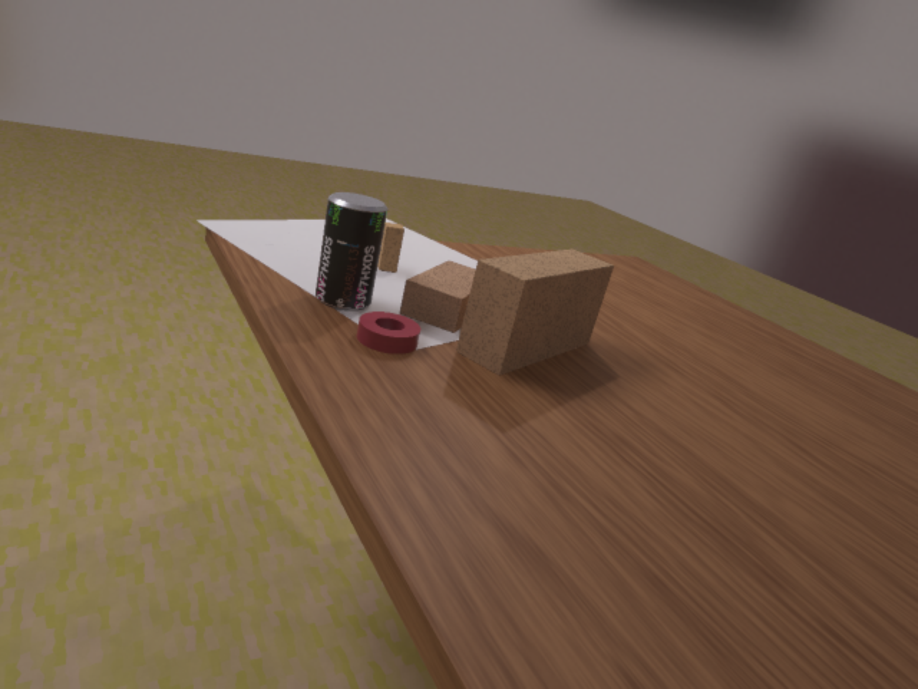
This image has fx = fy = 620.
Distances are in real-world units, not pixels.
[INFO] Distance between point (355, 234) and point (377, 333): 121 mm
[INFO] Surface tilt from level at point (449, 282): 0 deg
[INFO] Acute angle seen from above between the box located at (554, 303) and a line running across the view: 49 deg
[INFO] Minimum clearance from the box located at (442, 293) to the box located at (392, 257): 74 mm
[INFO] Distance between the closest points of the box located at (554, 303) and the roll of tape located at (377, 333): 42 mm
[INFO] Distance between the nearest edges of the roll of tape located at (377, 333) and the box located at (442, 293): 47 mm
